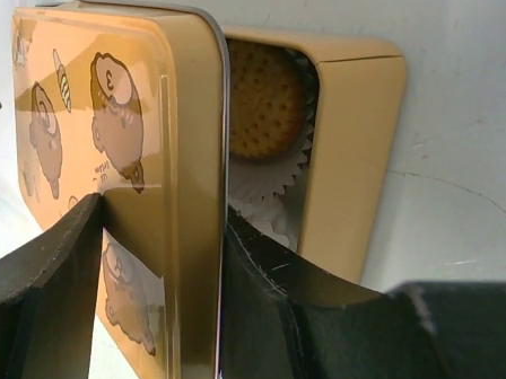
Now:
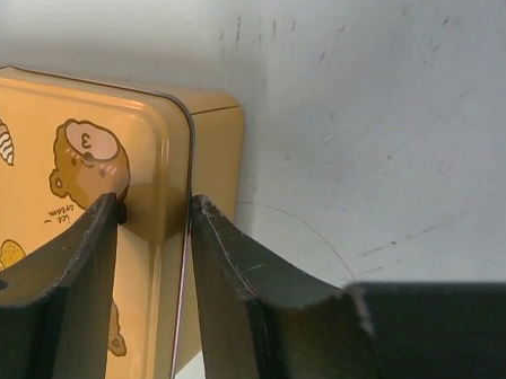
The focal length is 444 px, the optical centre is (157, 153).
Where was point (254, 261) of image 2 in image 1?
on the gripper
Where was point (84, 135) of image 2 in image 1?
moved
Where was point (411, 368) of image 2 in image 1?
on the gripper
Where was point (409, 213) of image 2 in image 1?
out of view
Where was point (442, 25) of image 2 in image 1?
out of view
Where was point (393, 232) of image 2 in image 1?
out of view
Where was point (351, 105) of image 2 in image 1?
out of view
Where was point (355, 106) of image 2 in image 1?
out of view
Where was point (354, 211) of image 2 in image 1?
out of view
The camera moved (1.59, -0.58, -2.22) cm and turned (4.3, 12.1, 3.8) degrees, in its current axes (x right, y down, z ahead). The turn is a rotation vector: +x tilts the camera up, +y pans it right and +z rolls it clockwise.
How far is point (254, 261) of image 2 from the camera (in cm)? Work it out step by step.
In image 1: it moves with the camera, so can't triangulate
Estimated depth ~ 8.9 cm
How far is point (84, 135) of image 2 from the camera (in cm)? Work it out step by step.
In image 1: it moved, so can't triangulate
Estimated depth ~ 15.4 cm
